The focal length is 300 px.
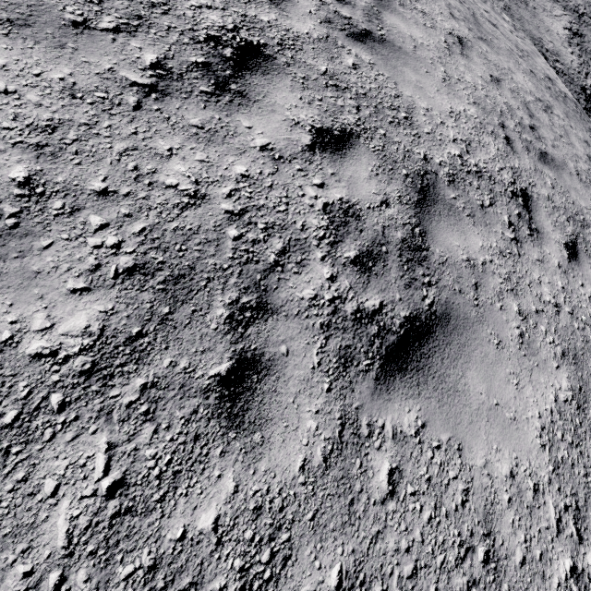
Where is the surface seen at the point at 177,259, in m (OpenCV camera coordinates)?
(-0.68, -0.21, 1.71)

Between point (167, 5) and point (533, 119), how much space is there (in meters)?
7.41

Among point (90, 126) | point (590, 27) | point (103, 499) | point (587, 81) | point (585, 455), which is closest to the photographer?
point (103, 499)

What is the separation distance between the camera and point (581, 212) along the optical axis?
17.2 ft

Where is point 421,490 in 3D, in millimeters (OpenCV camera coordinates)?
(798, 1237, 1871)

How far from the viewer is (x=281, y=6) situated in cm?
322

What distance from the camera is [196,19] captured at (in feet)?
8.25

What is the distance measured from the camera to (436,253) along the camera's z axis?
9.28 ft

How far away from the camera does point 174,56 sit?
2.26m

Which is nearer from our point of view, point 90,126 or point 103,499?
point 103,499

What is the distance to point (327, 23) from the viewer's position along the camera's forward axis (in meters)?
3.55

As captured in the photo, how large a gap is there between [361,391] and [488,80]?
6967 millimetres

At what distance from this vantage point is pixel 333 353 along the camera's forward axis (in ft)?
6.37

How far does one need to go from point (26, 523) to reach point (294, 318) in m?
1.46

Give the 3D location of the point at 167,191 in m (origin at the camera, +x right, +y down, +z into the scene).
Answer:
(-0.80, -0.65, 1.84)

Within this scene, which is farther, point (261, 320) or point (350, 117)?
point (350, 117)

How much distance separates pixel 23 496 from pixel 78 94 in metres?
2.14

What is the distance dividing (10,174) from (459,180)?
406 cm

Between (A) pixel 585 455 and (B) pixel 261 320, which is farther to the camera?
(A) pixel 585 455

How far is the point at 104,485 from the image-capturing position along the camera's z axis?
124 cm

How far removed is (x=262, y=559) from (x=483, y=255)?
10.8 feet

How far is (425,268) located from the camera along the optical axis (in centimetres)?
267

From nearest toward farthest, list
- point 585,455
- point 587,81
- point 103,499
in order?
point 103,499 < point 585,455 < point 587,81
